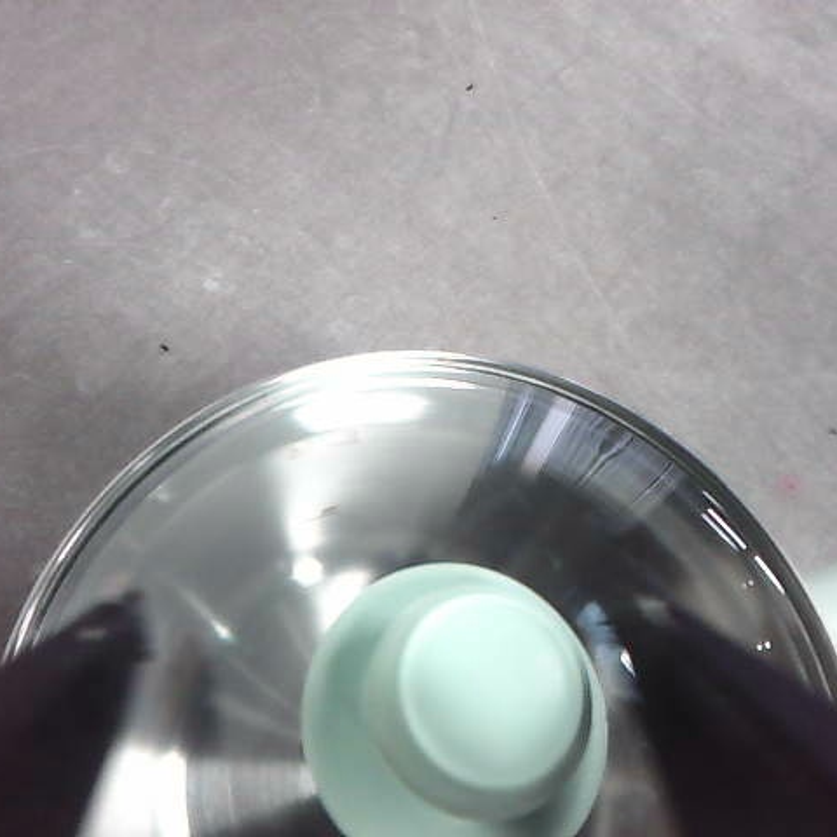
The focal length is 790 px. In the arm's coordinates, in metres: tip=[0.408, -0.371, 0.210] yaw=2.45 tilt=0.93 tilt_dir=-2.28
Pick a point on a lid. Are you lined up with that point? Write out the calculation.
Lid: pixel (333, 471)
Going straight down, the gripper lands at: (387, 609)
Gap right in the picture ~ -0.009 m
Gap up in the picture ~ 0.038 m
Picture right, in the arm's axes = (cos(yaw), sin(yaw)) = (cos(2.45), sin(2.45)) = (-0.770, 0.638)
Picture up, in the arm's axes = (-sin(yaw), cos(yaw)) = (-0.638, -0.770)
Move = gap right * picture right + gap up * picture up = -0.009 * (-0.770, 0.638) + 0.038 * (-0.638, -0.770) = (-0.017, -0.035) m
Target = tip + move = (0.408, -0.371) + (-0.017, -0.035) = (0.391, -0.406) m
Distance to move = sqrt((-0.017)**2 + (-0.035)**2) = 0.039 m
Lined up (within 0.02 m)? 0.039 >= 0.02, so no
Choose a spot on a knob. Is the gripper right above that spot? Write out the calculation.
Knob: pixel (454, 707)
Going straight down, the gripper lands at: (387, 609)
Gap right in the picture ~ 0.009 m
Gap up in the picture ~ -0.016 m
Picture right, in the arm's axes = (cos(yaw), sin(yaw)) = (cos(2.45), sin(2.45)) = (-0.770, 0.638)
Picture up, in the arm's axes = (-sin(yaw), cos(yaw)) = (-0.638, -0.770)
Move = gap right * picture right + gap up * picture up = 0.009 * (-0.770, 0.638) + (-0.016) * (-0.638, -0.770) = (0.003, 0.018) m
Target = tip + move = (0.408, -0.371) + (0.003, 0.018) = (0.411, -0.353) m
Distance to move = sqrt(0.003**2 + 0.018**2) = 0.018 m
Lined up (within 0.02 m)? 0.018 < 0.02, so yes
